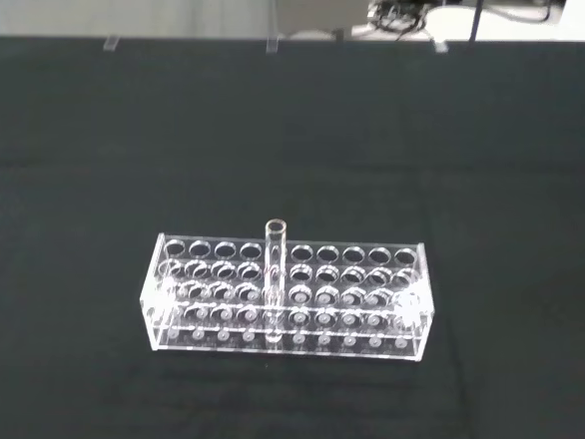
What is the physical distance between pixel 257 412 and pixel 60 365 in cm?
18.5

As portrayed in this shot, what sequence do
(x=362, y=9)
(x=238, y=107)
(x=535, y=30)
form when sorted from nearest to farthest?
(x=238, y=107) < (x=362, y=9) < (x=535, y=30)

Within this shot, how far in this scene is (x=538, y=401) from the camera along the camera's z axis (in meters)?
0.539

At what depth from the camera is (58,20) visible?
71.60 inches

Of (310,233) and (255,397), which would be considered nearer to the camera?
(255,397)

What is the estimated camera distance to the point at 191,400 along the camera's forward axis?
0.532m

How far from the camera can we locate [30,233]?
67.2cm

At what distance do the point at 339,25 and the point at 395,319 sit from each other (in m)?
1.806

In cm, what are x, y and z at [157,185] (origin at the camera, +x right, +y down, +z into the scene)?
(-16.3, -4.2, 73.4)

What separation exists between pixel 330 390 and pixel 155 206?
0.305 metres

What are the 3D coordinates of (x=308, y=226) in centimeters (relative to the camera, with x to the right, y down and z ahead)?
(1.9, 0.8, 68.8)

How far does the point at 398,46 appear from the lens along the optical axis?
3.246 feet

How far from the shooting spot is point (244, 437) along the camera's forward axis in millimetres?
509

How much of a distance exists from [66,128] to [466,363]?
582 millimetres

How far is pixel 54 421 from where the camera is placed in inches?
20.34

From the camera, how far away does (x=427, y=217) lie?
27.70 inches

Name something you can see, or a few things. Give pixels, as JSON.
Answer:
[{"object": "clear plastic rack", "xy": [286, 296]}]

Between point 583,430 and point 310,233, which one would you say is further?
point 310,233
